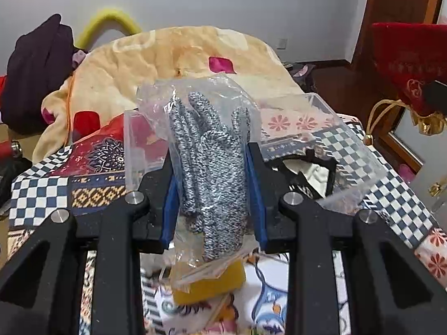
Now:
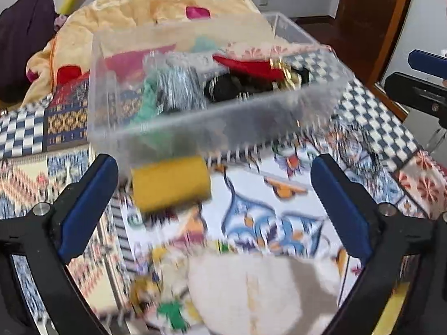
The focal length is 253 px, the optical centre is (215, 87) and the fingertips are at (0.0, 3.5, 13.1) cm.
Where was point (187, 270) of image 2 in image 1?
out of view
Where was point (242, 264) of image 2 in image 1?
out of view
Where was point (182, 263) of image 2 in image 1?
out of view
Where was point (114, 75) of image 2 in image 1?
[143, 152]
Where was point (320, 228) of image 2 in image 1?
[339, 310]
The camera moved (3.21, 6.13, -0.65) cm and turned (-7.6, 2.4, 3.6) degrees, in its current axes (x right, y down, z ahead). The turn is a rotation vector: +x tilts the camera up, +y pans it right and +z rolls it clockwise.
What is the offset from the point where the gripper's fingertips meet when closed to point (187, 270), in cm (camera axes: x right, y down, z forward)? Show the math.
In image 1: out of view, so can't triangulate
Depth by eye ≈ 13.6 cm
Right of the camera ≈ -1.8 cm
Down from the camera ≈ 12.3 cm
Offset = (right, down, depth) - fingertips = (-1.8, 12.3, 13.6) - (0.0, 3.5, 13.1) = (-1.8, 8.8, 0.5) cm
Would closing now pinch that exact spot? no
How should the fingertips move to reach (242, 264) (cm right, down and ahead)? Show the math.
In image 1: out of view, so can't triangulate
Depth by eye ≈ 13.8 cm
Right of the camera ≈ 1.8 cm
Down from the camera ≈ 11.9 cm
Offset = (right, down, depth) - fingertips = (1.8, 11.9, 13.8) - (0.0, 3.5, 13.1) = (1.8, 8.4, 0.7) cm
Would closing now pinch that exact spot? no
